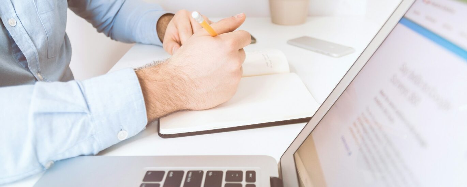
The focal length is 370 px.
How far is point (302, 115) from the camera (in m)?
0.421
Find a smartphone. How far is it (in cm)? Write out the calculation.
Position in the image: (321, 46)
Edge pixels: (287, 41), (354, 51)
Span in the image = √((354 − 287)² + (51 − 41)²) = 68 px
True span ≈ 12.0 cm
Depth = focal length × true span / span in the image = 370 × 12.0 / 68 = 65.3 cm
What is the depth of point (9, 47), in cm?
57.9
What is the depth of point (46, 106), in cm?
37.2
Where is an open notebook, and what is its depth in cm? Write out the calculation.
Position in the image: (251, 101)
Edge pixels: (160, 133), (302, 83)
Span in the image = √((302 − 160)² + (133 − 83)²) = 151 px
True span ≈ 18.1 cm
Depth = focal length × true span / span in the image = 370 × 18.1 / 151 = 44.4 cm
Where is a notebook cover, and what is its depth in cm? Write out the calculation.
Position in the image: (231, 128)
Edge pixels: (159, 135), (310, 118)
Span in the image = √((310 − 159)² + (135 − 118)²) = 152 px
True span ≈ 17.1 cm
Depth = focal length × true span / span in the image = 370 × 17.1 / 152 = 41.6 cm
